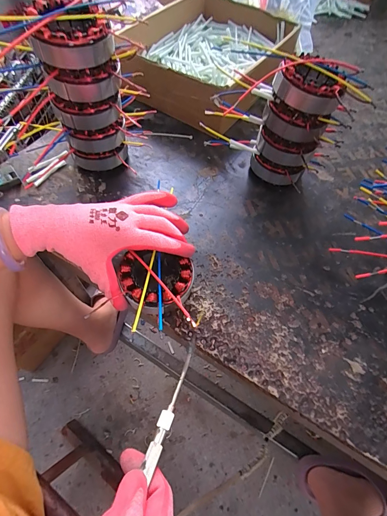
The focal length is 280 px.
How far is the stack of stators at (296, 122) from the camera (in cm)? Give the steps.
Edges: (308, 66), (272, 185)
Real span ~ 17.9 cm
Span in pixels = sqrt((308 - 272)**2 + (185 - 66)**2) = 124 px
Distance = focal length * real span / span in pixels = 280 * 17.9 / 124 = 40.4 cm
